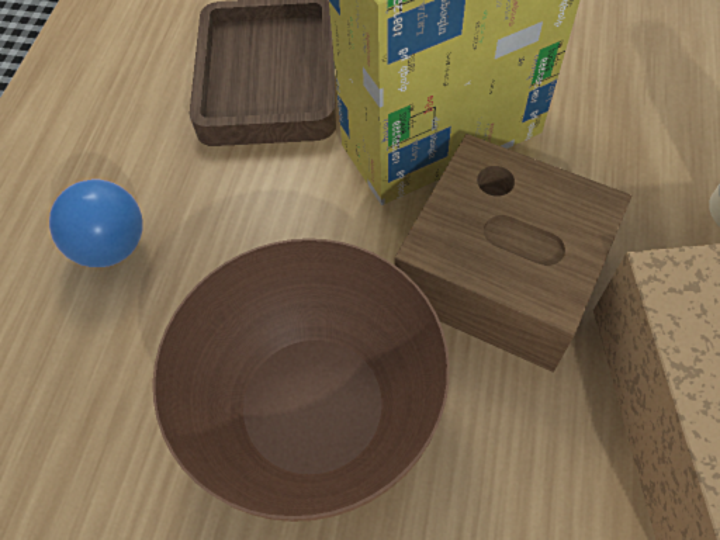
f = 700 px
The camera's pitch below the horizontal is 61 degrees.
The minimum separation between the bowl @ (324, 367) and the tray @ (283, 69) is 119 millimeters.
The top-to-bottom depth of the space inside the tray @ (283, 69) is 13 millimeters.
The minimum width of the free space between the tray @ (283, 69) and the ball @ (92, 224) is 67 millimeters.
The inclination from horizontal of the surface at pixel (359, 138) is 90 degrees.
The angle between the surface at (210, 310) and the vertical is 19 degrees.
